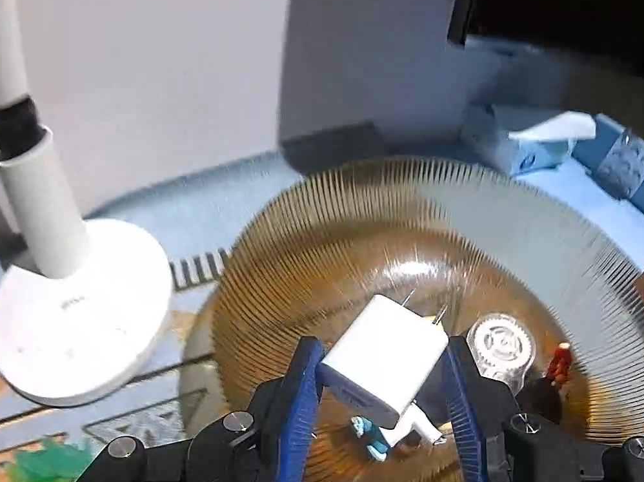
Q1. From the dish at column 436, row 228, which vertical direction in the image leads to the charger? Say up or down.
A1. down

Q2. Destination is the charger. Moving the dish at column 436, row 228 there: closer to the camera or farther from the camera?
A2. closer

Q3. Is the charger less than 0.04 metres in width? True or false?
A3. true

